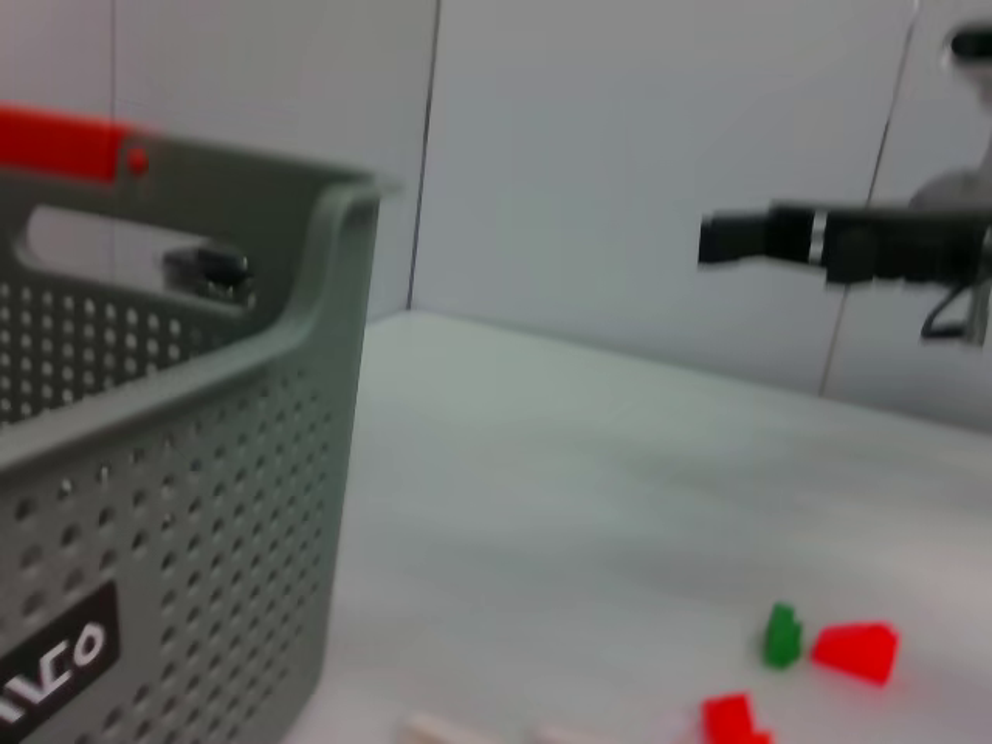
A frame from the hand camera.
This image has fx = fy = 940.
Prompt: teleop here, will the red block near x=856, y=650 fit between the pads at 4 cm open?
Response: Yes

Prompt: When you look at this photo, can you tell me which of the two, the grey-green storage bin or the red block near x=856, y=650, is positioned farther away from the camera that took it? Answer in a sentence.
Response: It would be the red block.

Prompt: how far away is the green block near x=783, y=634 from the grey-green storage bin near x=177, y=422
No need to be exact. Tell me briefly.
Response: 30 cm or so.

